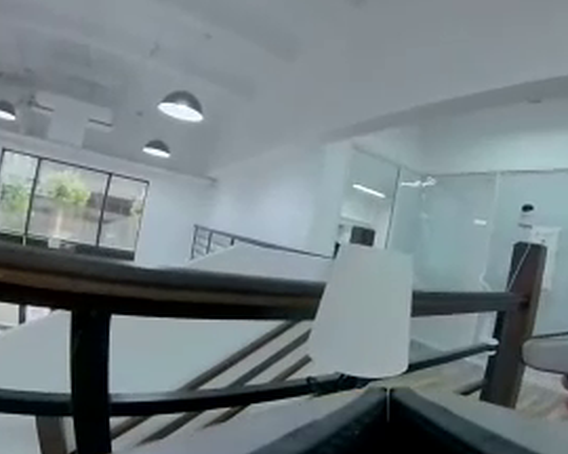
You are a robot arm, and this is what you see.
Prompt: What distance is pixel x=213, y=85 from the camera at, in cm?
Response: 474.5 cm.

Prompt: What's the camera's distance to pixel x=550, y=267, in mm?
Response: 2379 mm.

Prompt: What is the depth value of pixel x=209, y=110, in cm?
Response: 534.6 cm.

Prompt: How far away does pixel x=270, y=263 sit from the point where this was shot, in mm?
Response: 2200 mm.

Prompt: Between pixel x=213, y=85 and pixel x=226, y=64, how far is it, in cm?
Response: 51.7 cm.

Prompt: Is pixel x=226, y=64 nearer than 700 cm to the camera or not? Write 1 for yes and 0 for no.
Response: 1

